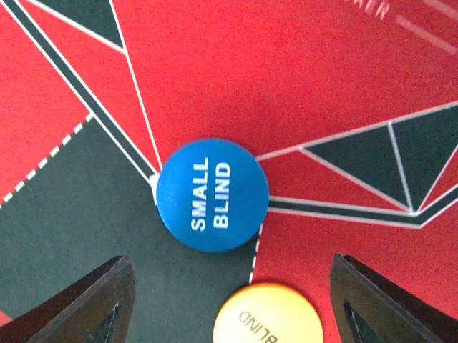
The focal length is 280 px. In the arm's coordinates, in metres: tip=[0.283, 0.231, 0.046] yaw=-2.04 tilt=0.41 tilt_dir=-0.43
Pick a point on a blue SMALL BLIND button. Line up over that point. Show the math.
Blue SMALL BLIND button: pixel (212, 195)
Where the gripper would land: (233, 249)
Offset right in the picture ≈ -0.009 m
Offset up in the picture ≈ 0.024 m
Picture right, in the arm's axes = (cos(yaw), sin(yaw)) = (cos(-2.04), sin(-2.04)) = (-0.452, -0.892)
Picture up, in the arm's axes = (-sin(yaw), cos(yaw)) = (0.892, -0.452)
Move = offset right × picture right + offset up × picture up = -0.009 × (-0.452, -0.892) + 0.024 × (0.892, -0.452) = (0.025, -0.003) m
New position = tip + move = (0.283, 0.231) + (0.025, -0.003) = (0.308, 0.228) m
Length of the move = √(0.025² + (-0.003)²) = 0.025 m
Lined up before moving (within 0.02 m)? 0.025 ≥ 0.02, so no
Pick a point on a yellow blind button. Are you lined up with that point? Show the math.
Yellow blind button: pixel (268, 314)
Where the gripper would land: (233, 249)
Offset right in the picture ≈ 0.016 m
Offset up in the picture ≈ -0.030 m
Picture right, in the arm's axes = (cos(yaw), sin(yaw)) = (cos(-2.04), sin(-2.04)) = (-0.452, -0.892)
Picture up, in the arm's axes = (-sin(yaw), cos(yaw)) = (0.892, -0.452)
Move = offset right × picture right + offset up × picture up = 0.016 × (-0.452, -0.892) + (-0.030) × (0.892, -0.452) = (-0.034, -0.001) m
New position = tip + move = (0.283, 0.231) + (-0.034, -0.001) = (0.249, 0.230) m
Length of the move = √((-0.034)² + (-0.001)²) = 0.034 m
Lined up (within 0.02 m)? 0.034 ≥ 0.02, so no
